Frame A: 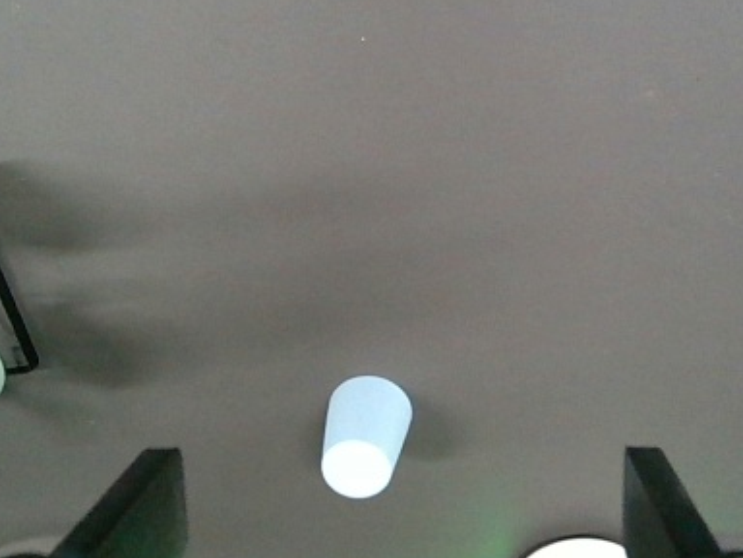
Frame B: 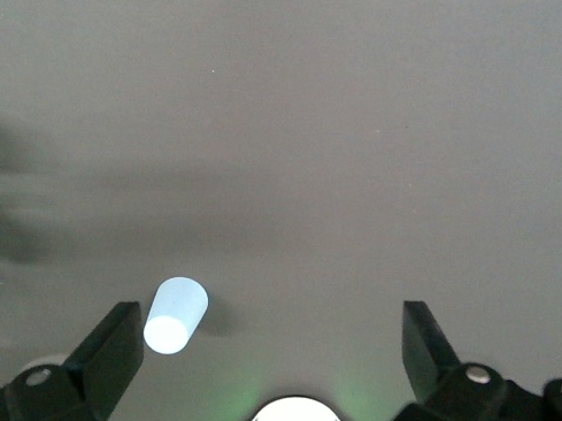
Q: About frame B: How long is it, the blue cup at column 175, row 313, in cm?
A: 10.6 cm
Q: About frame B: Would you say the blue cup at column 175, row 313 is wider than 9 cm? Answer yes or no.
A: no
